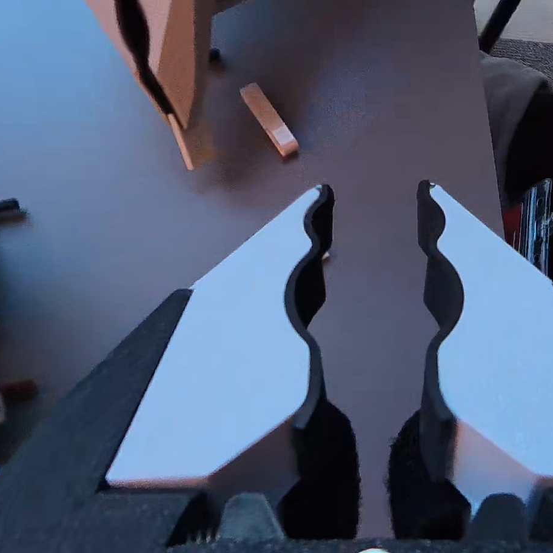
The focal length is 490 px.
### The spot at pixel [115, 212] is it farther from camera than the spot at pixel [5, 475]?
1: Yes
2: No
1: Yes

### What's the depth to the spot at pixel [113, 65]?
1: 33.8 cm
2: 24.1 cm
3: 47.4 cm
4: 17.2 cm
2: 24.1 cm

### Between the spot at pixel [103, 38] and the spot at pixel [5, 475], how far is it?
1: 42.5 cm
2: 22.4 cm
2: 22.4 cm

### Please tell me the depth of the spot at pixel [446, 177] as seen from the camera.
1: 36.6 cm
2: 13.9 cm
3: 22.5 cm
3: 22.5 cm

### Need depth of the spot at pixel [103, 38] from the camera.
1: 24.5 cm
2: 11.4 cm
1: 24.5 cm

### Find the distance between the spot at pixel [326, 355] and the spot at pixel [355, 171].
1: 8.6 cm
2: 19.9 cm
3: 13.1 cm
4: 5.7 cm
1: 8.6 cm

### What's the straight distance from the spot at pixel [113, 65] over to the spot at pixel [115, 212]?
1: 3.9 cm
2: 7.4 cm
2: 7.4 cm

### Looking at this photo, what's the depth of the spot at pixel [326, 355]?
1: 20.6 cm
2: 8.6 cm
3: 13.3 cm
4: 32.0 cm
1: 20.6 cm

